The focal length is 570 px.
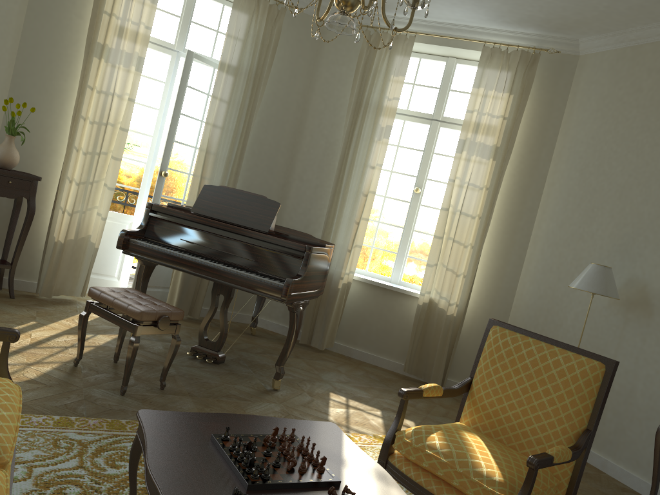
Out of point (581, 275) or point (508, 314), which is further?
point (508, 314)

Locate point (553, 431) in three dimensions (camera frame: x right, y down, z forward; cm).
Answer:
(102, 84, 260)

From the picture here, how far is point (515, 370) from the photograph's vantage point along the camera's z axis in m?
2.80

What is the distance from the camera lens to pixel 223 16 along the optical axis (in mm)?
6188

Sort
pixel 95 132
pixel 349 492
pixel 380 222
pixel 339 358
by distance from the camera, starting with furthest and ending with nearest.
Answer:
pixel 380 222 → pixel 339 358 → pixel 95 132 → pixel 349 492

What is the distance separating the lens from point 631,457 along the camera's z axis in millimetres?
4286

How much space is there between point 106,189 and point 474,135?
3628 mm

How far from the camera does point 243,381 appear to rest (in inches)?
174

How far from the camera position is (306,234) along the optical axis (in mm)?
5404

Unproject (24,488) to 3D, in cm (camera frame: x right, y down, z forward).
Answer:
(-126, 99, 236)

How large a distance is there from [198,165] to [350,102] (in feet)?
5.64

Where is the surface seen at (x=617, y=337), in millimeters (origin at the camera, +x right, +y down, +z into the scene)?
(2303, 720, 4575)

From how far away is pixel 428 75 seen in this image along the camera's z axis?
6.28 metres

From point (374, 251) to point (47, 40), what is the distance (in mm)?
3836

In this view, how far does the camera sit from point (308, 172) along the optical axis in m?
6.35

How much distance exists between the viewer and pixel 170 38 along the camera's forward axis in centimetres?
599

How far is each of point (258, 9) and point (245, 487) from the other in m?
5.14

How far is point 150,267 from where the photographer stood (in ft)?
15.9

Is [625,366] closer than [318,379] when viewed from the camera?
Yes

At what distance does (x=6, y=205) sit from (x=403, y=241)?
396 cm

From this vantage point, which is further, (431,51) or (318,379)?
(431,51)

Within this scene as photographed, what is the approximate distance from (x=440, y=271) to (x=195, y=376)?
269cm

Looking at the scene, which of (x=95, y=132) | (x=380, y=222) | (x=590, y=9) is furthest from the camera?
(x=380, y=222)
